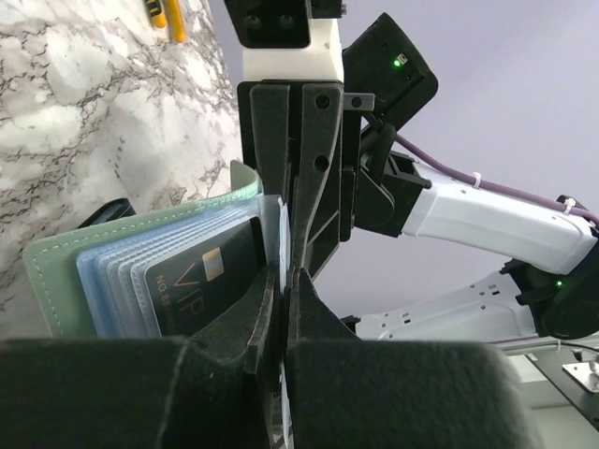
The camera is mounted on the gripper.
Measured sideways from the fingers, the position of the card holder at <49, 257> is 2.9 inches to the left.
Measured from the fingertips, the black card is 1.3 inches away.
